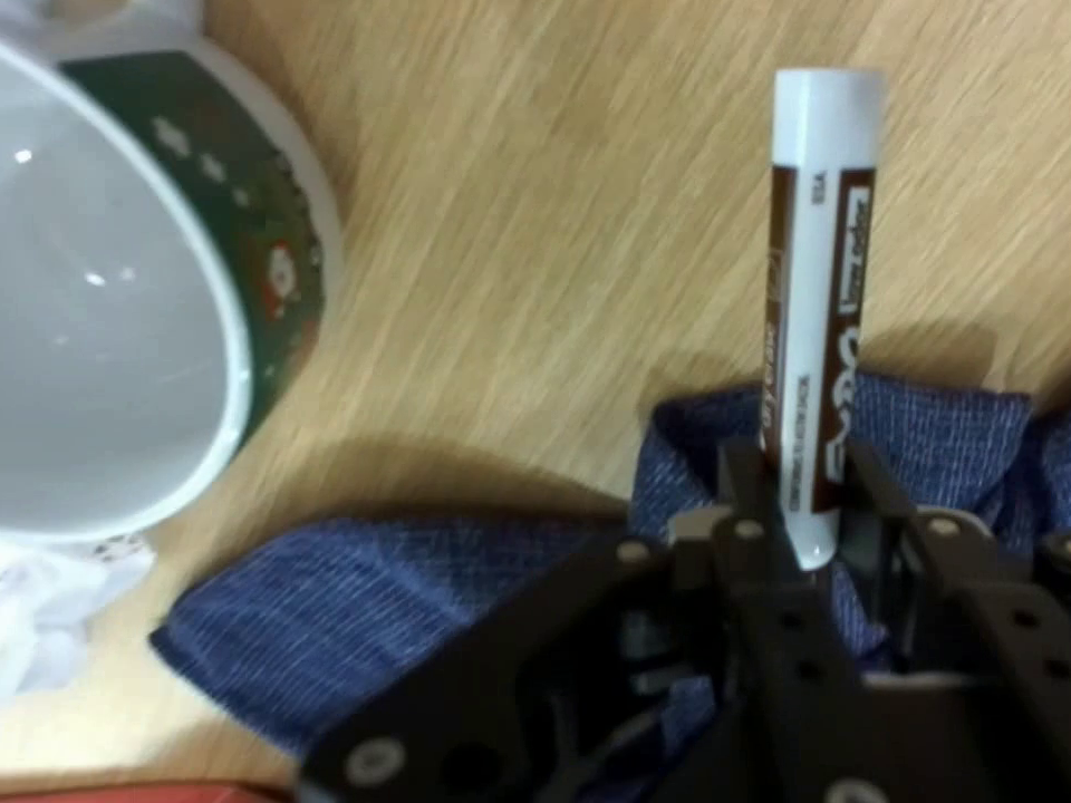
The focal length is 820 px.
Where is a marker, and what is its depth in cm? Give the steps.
Position in the image: (819, 268)
Endpoints: (765, 317), (860, 321)
Size in pixels = √((860 - 765)² + (321 - 317)²) = 95 px
Physical size ≈ 1.6 cm
Depth = focal length × physical size / size in pixels = 820 × 1.6 / 95 = 13.8 cm
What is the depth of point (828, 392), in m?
0.14
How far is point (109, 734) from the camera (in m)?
0.37
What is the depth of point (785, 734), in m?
0.08
